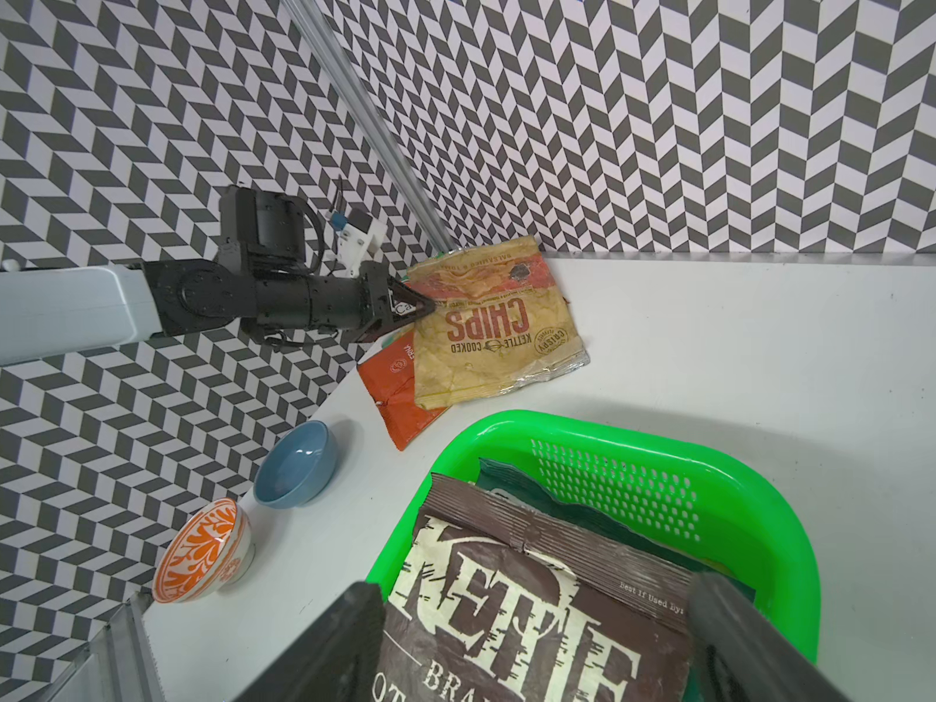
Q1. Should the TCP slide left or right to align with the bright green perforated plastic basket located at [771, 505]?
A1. right

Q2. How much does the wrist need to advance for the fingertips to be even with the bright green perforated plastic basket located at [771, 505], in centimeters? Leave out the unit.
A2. 10.1

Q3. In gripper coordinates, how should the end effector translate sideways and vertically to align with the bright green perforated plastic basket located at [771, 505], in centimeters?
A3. 14.3 to the right and 7.4 down

